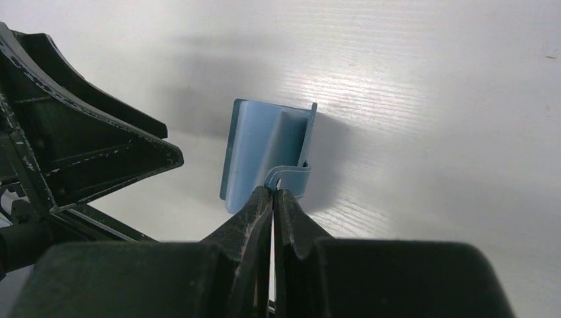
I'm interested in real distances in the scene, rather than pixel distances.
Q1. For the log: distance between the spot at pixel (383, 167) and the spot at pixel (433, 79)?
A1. 3.2 inches

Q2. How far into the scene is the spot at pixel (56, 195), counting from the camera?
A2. 6.4 inches

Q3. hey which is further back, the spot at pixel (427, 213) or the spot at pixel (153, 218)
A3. the spot at pixel (153, 218)

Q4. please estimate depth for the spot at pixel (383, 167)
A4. 9.7 inches

